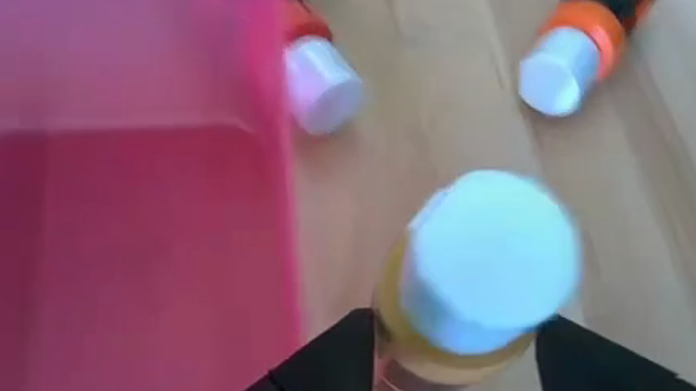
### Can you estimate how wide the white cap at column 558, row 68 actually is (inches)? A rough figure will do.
1 inch

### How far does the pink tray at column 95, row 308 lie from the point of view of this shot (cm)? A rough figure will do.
16 centimetres

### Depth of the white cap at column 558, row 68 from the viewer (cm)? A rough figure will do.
20 centimetres

